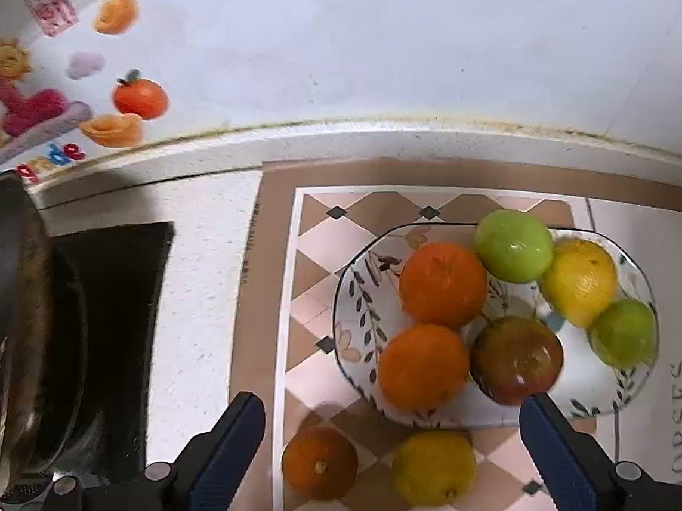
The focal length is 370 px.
If the yellow lemon slid into the yellow citrus, which way would the yellow citrus get knocked from the camera's view, right or left?
right
Taking x as the pixel column, increasing rightward, which object would argmin over x return: the yellow lemon or the yellow citrus?
the yellow lemon
If you ran np.flipud on the photo, which side would the red apple appear on, left or right?
right
After flipping this image so left swaps with right, is the red apple on the left or right?
left
Treating the image as a 2D array with row 0 at the bottom, is the red apple in a higher-numbered row than the yellow citrus?
no
